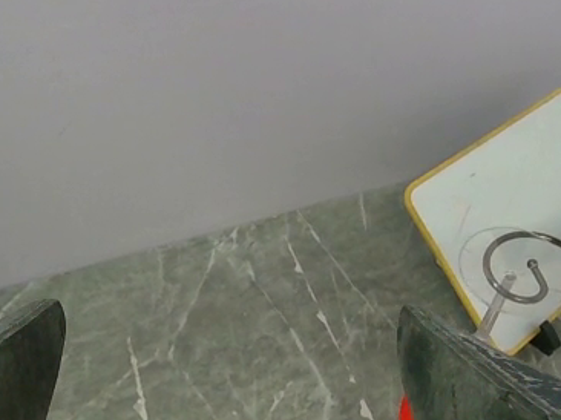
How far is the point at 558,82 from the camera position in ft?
2.666

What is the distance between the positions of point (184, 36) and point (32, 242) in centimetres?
30.6

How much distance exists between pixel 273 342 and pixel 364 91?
304mm

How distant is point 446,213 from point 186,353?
1.061ft

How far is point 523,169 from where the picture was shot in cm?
71.1

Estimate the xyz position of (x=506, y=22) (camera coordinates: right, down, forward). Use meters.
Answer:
(0.251, -0.209, 0.700)

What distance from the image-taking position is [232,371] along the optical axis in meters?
0.652

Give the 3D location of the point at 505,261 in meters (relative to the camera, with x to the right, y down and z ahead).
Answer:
(0.243, 0.057, 0.670)

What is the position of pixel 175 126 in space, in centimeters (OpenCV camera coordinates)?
(-11.2, -8.8, 63.7)

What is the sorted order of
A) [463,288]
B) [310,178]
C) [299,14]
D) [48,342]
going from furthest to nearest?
[310,178] > [463,288] > [299,14] > [48,342]

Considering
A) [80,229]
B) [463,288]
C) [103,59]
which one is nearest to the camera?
[103,59]

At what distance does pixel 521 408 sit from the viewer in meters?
0.086

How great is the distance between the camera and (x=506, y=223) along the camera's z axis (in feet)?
2.243

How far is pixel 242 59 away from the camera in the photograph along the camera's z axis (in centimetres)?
60.8

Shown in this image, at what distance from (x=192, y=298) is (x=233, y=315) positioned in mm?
56

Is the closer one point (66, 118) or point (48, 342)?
point (48, 342)

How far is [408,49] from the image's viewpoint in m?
0.678

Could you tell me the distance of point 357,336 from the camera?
68.5cm

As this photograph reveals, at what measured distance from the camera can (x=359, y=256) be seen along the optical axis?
29.94 inches

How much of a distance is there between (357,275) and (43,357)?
63.2cm

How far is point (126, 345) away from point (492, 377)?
621mm

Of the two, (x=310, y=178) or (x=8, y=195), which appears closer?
(x=8, y=195)

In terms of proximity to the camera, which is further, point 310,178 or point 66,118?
point 310,178
